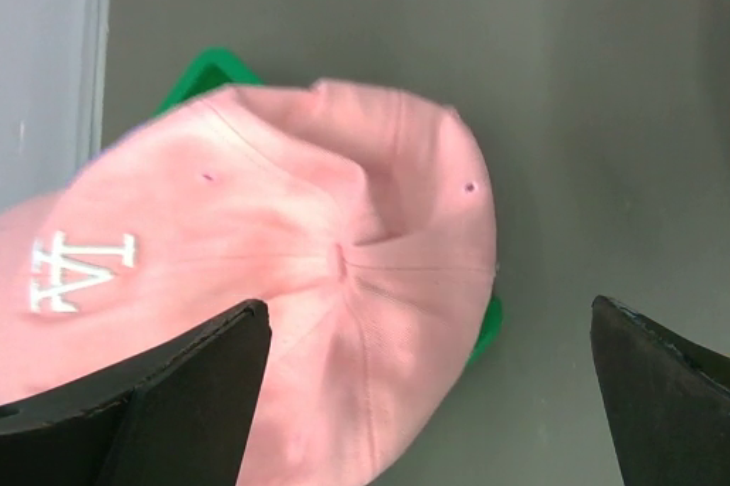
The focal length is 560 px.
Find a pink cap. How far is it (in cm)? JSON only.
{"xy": [333, 203], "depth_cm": 20.1}
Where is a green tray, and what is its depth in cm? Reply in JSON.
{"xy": [216, 68], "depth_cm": 33.6}
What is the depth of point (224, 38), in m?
0.410
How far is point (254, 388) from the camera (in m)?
0.136
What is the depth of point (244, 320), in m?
0.129
